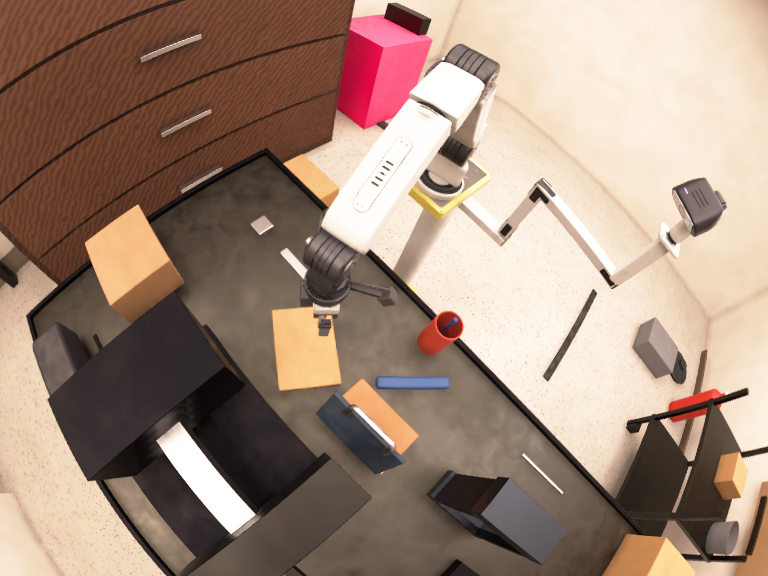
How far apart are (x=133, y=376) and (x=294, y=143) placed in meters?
1.902

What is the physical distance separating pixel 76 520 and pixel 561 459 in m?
2.173

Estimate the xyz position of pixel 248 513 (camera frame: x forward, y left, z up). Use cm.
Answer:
(42.8, 21.5, -35.8)

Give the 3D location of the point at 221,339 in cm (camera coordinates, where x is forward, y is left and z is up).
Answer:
(73.0, 38.1, -12.1)

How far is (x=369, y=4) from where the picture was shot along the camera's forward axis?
2049mm

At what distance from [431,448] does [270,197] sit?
80.0 centimetres

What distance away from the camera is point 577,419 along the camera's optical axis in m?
1.750

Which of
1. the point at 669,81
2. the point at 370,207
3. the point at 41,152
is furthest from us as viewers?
the point at 669,81

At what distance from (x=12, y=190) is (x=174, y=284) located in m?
0.998

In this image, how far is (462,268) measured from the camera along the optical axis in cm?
202.8

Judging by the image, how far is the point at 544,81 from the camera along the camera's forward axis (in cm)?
265.6

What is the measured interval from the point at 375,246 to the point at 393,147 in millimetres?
1568

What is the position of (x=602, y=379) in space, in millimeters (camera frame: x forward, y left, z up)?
(1910, -1474, -617)

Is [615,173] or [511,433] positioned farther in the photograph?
[615,173]

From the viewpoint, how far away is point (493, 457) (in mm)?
741

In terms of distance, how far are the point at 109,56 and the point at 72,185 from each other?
22.51 inches

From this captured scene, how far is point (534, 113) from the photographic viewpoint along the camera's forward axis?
2969 millimetres

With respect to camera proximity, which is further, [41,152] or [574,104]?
[574,104]

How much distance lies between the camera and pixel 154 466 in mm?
499

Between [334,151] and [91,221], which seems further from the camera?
[334,151]

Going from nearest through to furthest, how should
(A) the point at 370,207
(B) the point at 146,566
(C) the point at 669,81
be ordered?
1. (A) the point at 370,207
2. (B) the point at 146,566
3. (C) the point at 669,81

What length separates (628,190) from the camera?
2.682 metres

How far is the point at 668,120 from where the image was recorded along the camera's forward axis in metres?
1.971
